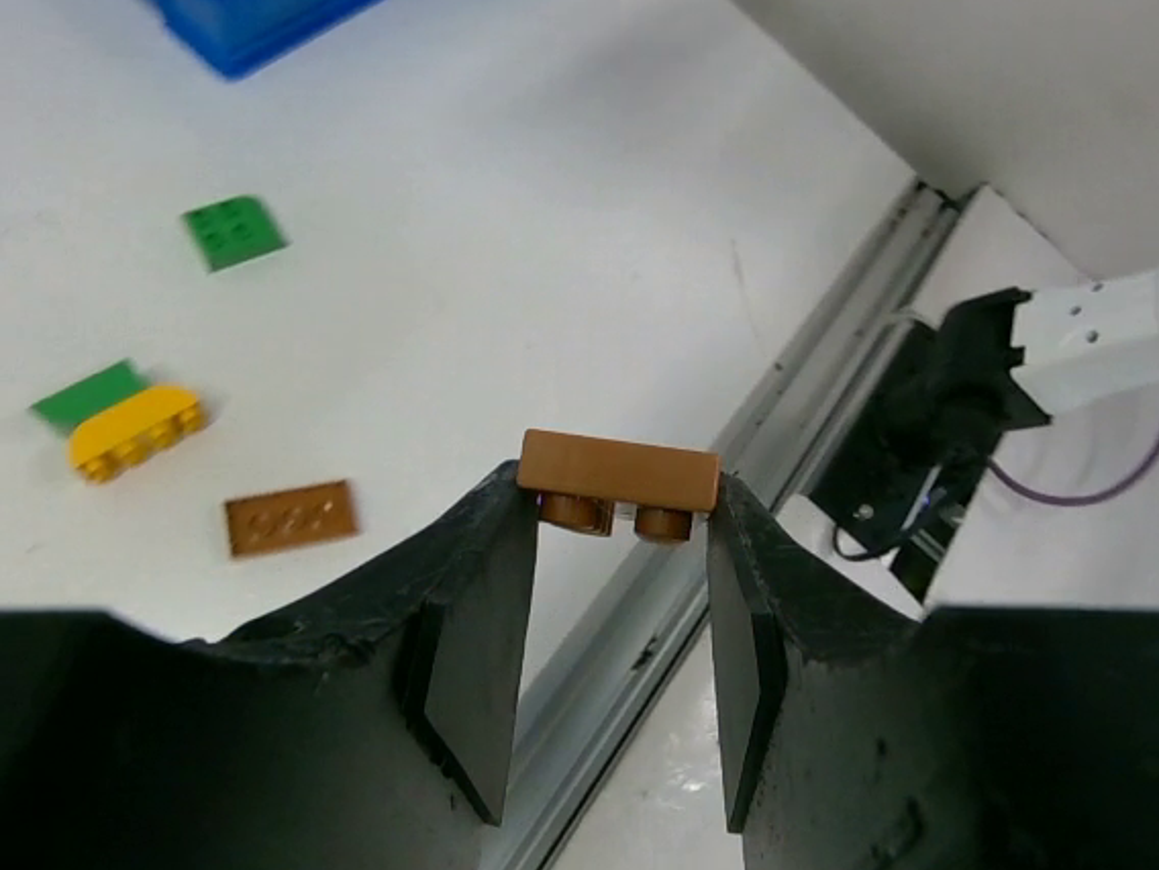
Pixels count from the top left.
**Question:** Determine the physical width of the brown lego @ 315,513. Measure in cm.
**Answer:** 3.1

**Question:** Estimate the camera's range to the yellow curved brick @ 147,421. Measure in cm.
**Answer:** 40.1

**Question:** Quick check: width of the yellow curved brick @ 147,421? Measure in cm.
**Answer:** 3.2

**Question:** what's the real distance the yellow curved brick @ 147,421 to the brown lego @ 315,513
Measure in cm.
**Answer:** 9.4

